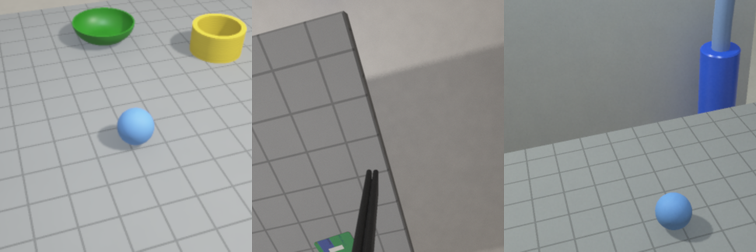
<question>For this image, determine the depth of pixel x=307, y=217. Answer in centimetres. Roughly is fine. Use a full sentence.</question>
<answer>Relative to the camera, pixel x=307, y=217 sits at a depth of 30 cm.</answer>
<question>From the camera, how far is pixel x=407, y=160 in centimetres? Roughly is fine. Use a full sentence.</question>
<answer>The camera is separated from pixel x=407, y=160 by 112 cm.</answer>
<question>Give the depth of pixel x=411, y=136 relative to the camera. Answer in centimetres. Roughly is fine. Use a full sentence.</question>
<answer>Looking through the camera, pixel x=411, y=136 is about 107 cm away.</answer>
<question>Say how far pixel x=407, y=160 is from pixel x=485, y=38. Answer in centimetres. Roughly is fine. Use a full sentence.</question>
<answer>Pixel x=485, y=38 lies at a distance from pixel x=407, y=160 of about 65 cm.</answer>
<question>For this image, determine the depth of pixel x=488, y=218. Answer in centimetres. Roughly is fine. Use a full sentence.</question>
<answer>The depth of pixel x=488, y=218 is 124 cm.</answer>
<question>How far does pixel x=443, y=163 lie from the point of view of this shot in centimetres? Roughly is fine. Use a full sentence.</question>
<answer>The distance from the camera to pixel x=443, y=163 comes out to 112 cm.</answer>
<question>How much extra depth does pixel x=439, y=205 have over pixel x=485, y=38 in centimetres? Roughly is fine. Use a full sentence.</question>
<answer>Pixel x=439, y=205 sits deeper in the scene than pixel x=485, y=38, by 30 cm.</answer>
